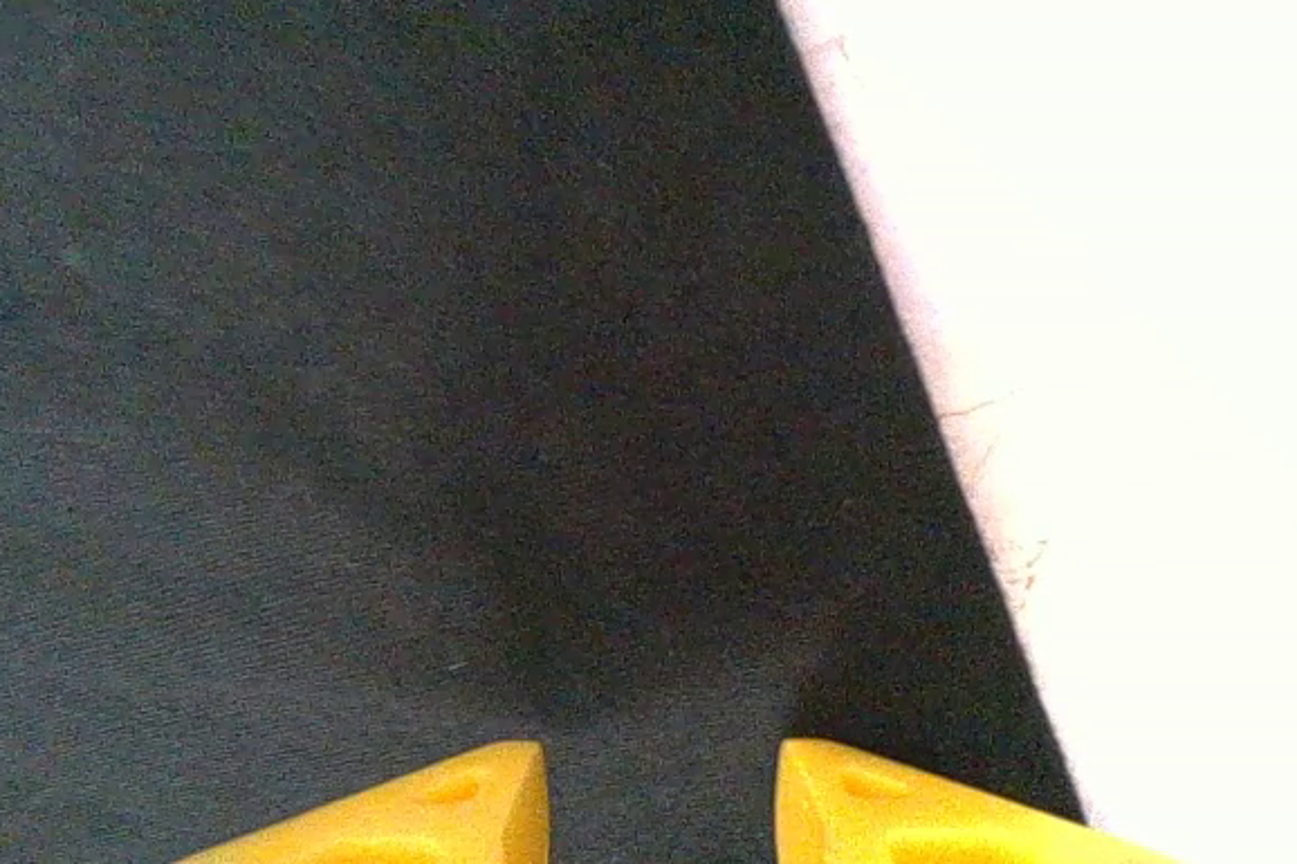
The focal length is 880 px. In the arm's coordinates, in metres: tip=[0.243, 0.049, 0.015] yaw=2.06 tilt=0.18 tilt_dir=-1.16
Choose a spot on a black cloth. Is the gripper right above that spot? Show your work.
Black cloth: at (427, 378)
Going straight down, the gripper lands at: (669, 738)
Gap right in the picture ≈ -0.023 m
Gap up in the picture ≈ 0.043 m
Picture right, in the arm's axes = (cos(yaw), sin(yaw)) = (cos(2.06), sin(2.06)) = (-0.470, 0.883)
Picture up, in the arm's axes = (-sin(yaw), cos(yaw)) = (-0.883, -0.470)
Move = gap right × picture right + gap up × picture up = -0.023 × (-0.470, 0.883) + 0.043 × (-0.883, -0.470) = (-0.027, -0.041) m
Target = tip + move = (0.243, 0.049) + (-0.027, -0.041) = (0.216, 0.008) m
Length of the move = √((-0.027)² + (-0.041)²) = 0.049 m
Lined up (within 0.02 m)? 0.049 ≥ 0.02, so no
